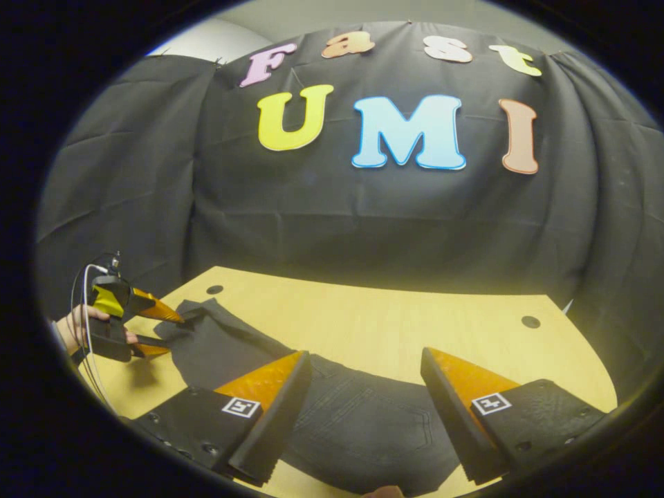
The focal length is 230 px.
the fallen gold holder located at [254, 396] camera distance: not in view
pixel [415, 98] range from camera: 54.0 centimeters
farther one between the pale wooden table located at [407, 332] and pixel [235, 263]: pixel [235, 263]
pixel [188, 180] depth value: 106.9 centimeters
